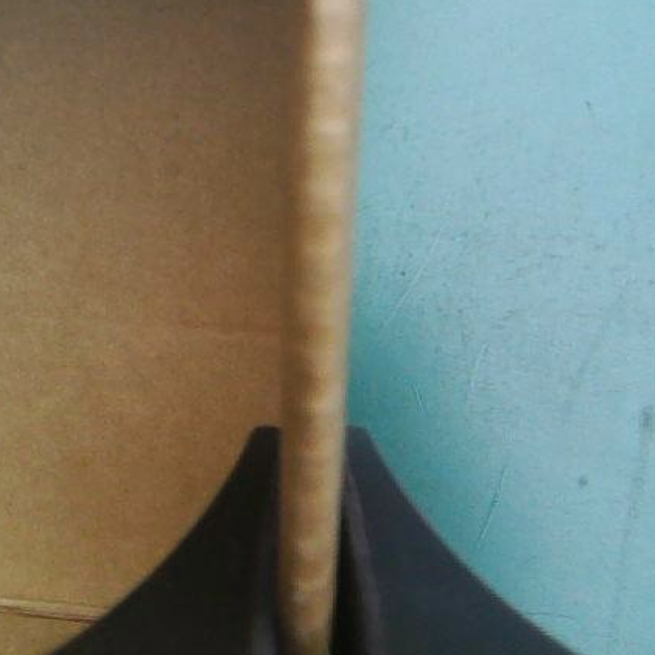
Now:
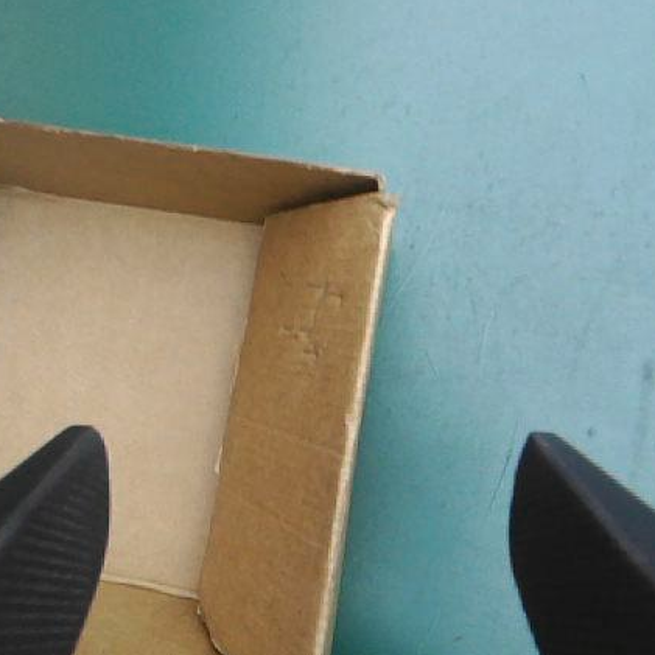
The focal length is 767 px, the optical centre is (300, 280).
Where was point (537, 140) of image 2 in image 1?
[538, 169]
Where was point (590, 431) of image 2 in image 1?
[582, 480]
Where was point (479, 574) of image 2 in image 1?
hidden
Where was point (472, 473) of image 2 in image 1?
[452, 517]
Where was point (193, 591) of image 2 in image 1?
hidden
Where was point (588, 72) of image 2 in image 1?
[595, 100]
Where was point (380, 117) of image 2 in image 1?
[376, 139]
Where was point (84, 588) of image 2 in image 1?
on the gripper
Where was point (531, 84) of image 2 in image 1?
[534, 111]
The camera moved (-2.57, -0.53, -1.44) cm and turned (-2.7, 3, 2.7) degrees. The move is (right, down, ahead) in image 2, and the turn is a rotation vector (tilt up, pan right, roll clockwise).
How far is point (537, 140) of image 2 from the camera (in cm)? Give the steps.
In image 1: (538, 169)
Lens distortion: small
Without the rotation = (538, 169) rotated by (2.7, -3, -2.7) degrees = (490, 124)
Shift in x = 490 − 537 = -47 px
Pixels from centre = 490 − 300 = 190 px
Depth = (focal length × move right − pixels from centre × move ahead) / shift = (767 × (-2.57) − 190 × (-1.44)) / (-47) = (-1971.19 − (-273.6)) / (-47) = -1697.59 / (-47) = 36.1 cm
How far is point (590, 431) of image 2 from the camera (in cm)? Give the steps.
In image 1: (582, 480)
Lens distortion: small
Without the rotation = (582, 480) rotated by (2.7, -3, -2.7) degrees = (542, 427)
Shift in x = 542 − 590 = -48 px
Pixels from centre = 542 − 300 = 242 px
Depth = (focal length × move right − pixels from centre × move ahead) / shift = (767 × (-2.57) − 242 × (-1.44)) / (-48) = (-1971.19 − (-348.48)) / (-48) = -1622.71 / (-48) = 33.8 cm
